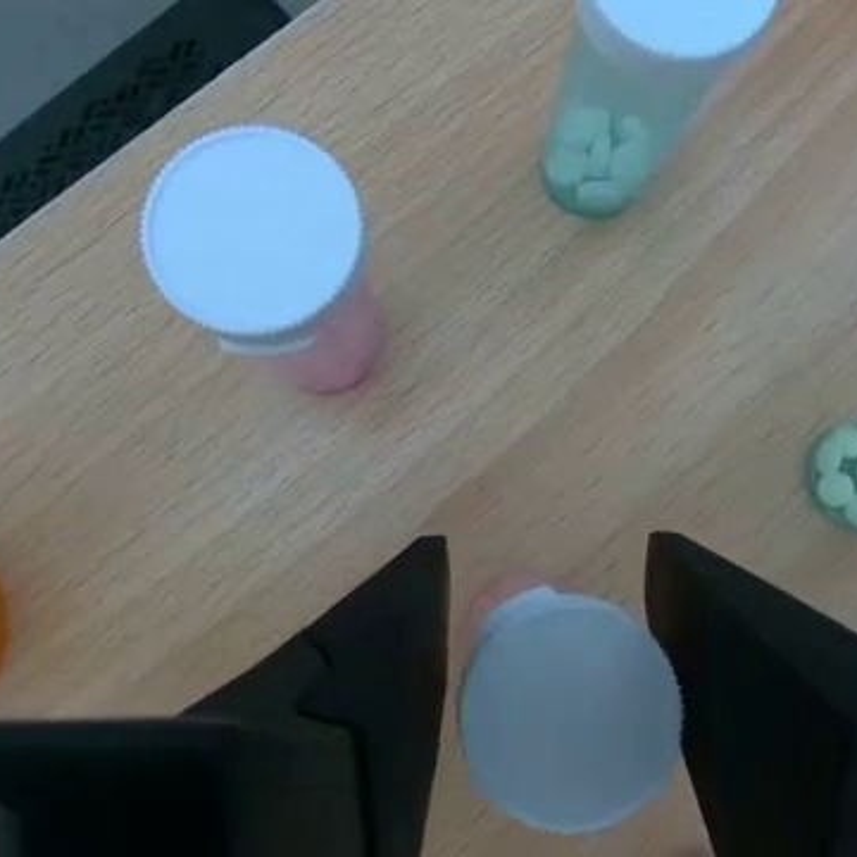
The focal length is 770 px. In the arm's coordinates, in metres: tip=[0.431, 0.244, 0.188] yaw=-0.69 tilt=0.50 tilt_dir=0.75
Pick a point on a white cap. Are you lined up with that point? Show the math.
White cap: pixel (570, 715)
Going straight down, the gripper lands at: (548, 570)
Gap right in the image ≈ 0.000 m
Gap up in the image ≈ -0.016 m
Image right, in the arm's axes = (cos(yaw), sin(yaw)) = (cos(-0.69), sin(-0.69)) = (0.771, -0.637)
Image up, in the arm's axes = (-sin(yaw), cos(yaw)) = (0.637, 0.771)
Move = gap right × image right + gap up × image up = 0.000 × (0.771, -0.637) + (-0.016) × (0.637, 0.771) = (-0.010, -0.012) m
Target = tip + move = (0.431, 0.244) + (-0.010, -0.012) = (0.421, 0.232) m
Length of the move = √((-0.010)² + (-0.012)²) = 0.016 m
Lined up (within 0.02 m)? 0.016 < 0.02, so yes
